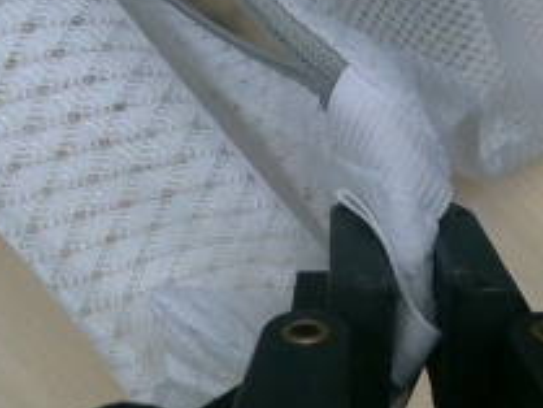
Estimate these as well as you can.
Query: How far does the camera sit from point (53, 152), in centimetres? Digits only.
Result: 19.0
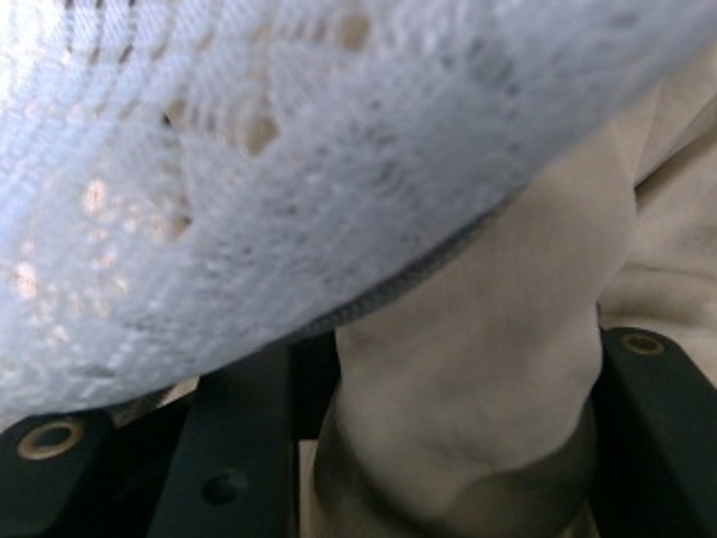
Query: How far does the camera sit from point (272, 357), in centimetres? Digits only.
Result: 7.5
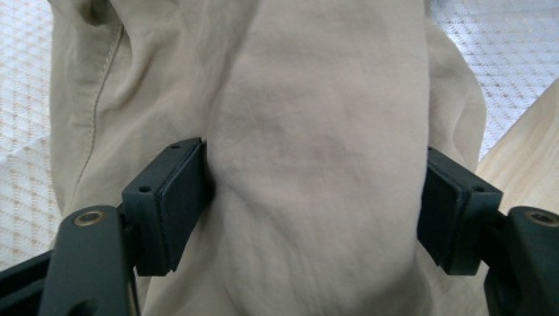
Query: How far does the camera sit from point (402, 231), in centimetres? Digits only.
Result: 7.0
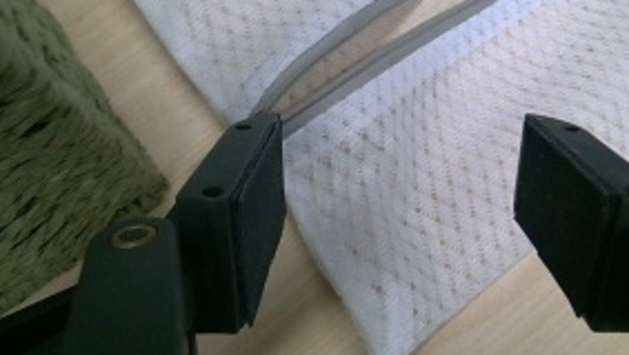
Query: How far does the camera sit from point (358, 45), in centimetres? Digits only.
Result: 16.6
